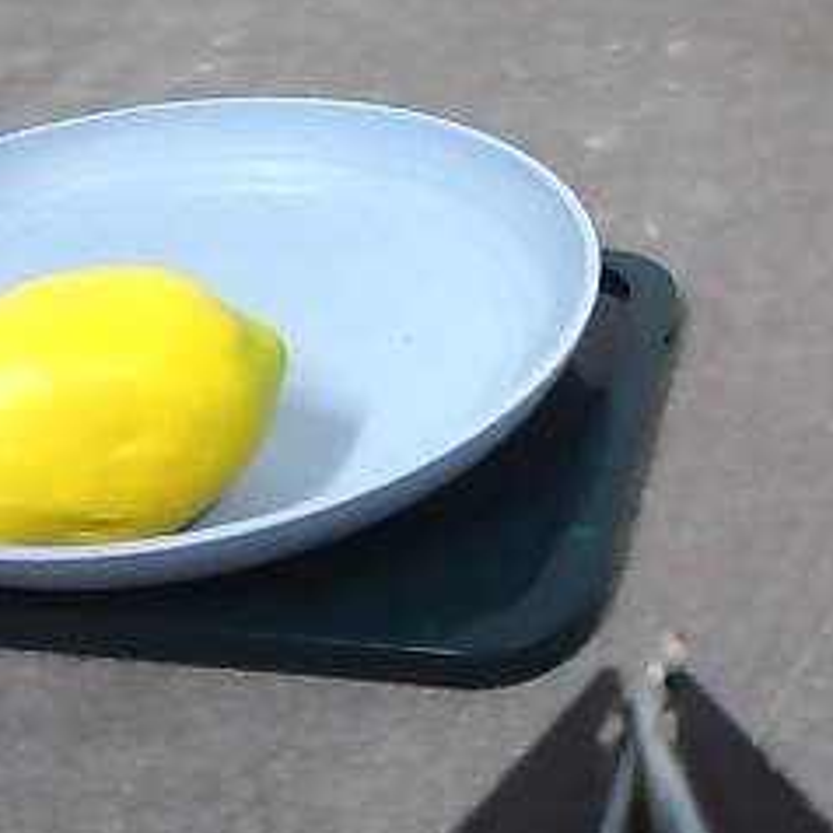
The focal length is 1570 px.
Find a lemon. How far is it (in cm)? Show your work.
Pixel: (96, 400)
Opposite edges: (80, 271), (80, 540)
Size in the image = 540 − 271 = 269 px
Physical size ≈ 5.4 cm
Distance from the camera = focal length × physical size ÷ size in the image = 1570 × 5.4 ÷ 269 = 31.5 cm
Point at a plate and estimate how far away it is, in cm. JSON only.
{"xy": [421, 267], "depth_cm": 40.6}
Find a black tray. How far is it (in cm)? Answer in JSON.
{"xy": [477, 586], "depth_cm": 31.7}
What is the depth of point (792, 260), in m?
0.438
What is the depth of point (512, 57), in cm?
56.3
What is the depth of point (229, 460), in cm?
31.2
